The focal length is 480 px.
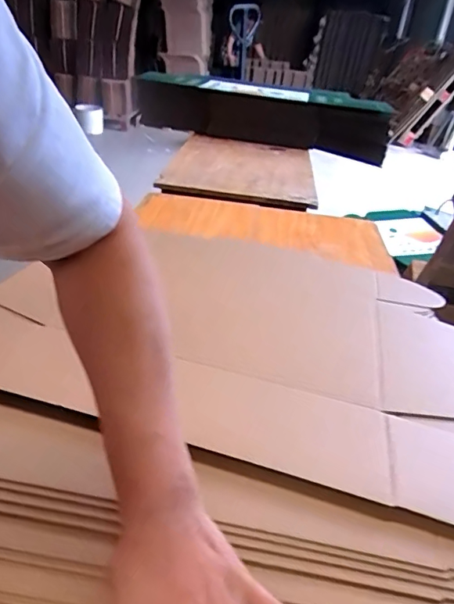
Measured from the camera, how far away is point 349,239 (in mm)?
1133

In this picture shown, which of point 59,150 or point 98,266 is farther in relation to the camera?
point 98,266

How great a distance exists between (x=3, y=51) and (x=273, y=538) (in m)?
0.380

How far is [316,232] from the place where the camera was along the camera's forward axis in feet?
3.892

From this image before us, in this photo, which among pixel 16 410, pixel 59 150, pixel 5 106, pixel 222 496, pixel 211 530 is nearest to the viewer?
pixel 5 106

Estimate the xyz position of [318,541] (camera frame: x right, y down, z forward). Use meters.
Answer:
(0.073, 0.191, 0.393)

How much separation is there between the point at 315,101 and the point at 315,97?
0.073 ft

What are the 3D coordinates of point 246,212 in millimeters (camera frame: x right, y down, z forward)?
(48, -228, 1220)

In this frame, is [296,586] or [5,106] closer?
[5,106]

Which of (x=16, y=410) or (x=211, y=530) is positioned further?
(x=16, y=410)

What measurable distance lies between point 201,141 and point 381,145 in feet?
2.306

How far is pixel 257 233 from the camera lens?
1.163m

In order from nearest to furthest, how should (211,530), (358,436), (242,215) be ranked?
(211,530)
(358,436)
(242,215)

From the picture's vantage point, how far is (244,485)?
422 millimetres

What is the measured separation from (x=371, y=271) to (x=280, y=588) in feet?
2.192

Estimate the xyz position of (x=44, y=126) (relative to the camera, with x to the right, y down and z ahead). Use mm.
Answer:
(-107, -103, 275)

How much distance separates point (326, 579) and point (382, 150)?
178.5 centimetres

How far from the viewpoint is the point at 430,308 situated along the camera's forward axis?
2.705 ft

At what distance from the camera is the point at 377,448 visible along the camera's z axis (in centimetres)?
52.0

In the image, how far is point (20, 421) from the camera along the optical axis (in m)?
0.462

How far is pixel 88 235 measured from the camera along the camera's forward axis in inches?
13.13

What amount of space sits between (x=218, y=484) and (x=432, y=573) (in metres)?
0.177

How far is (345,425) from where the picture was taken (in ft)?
1.758
